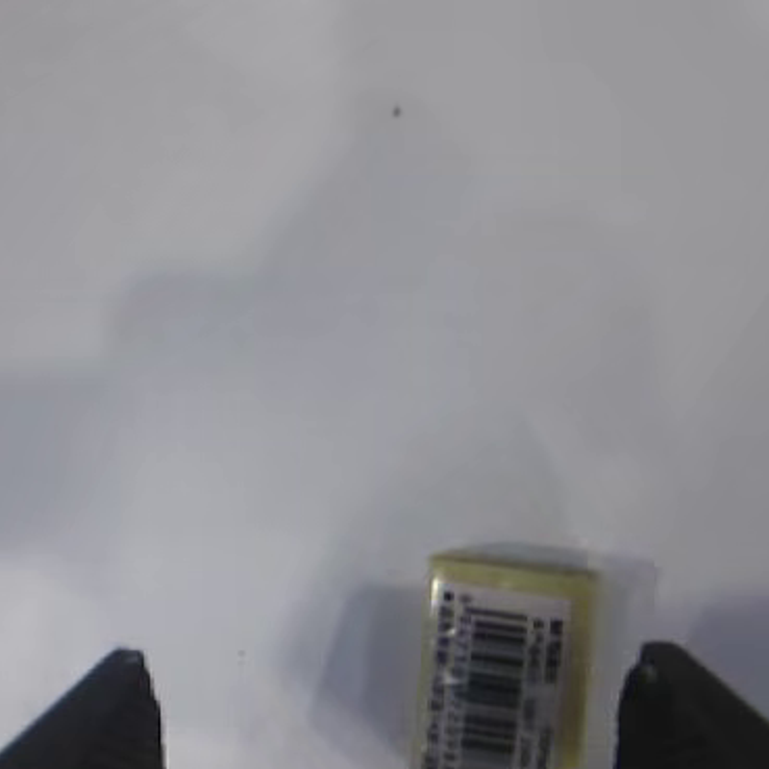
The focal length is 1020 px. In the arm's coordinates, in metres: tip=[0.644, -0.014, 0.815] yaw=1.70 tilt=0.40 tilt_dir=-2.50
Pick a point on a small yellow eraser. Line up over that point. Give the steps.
Small yellow eraser: pixel (501, 676)
Spot straight below the gripper: (407, 633)
Error right in the image ~ 0.014 m
Error up in the image ~ -0.001 m
Image right, in the arm's axes = (cos(yaw), sin(yaw)) = (cos(1.70), sin(1.70)) = (-0.129, 0.992)
Image up, in the arm's axes = (-sin(yaw), cos(yaw)) = (-0.992, -0.129)
Move = error right * image right + error up * image up = 0.014 * (-0.129, 0.992) + (-0.001) * (-0.992, -0.129) = (-0.001, 0.014) m
Target = tip + move = (0.644, -0.014) + (-0.001, 0.014) = (0.643, 0.000) m
Distance to move = sqrt((-0.001)**2 + 0.014**2) = 0.014 m
Already lined up (within 0.02 m)? 0.014 < 0.02, so yes
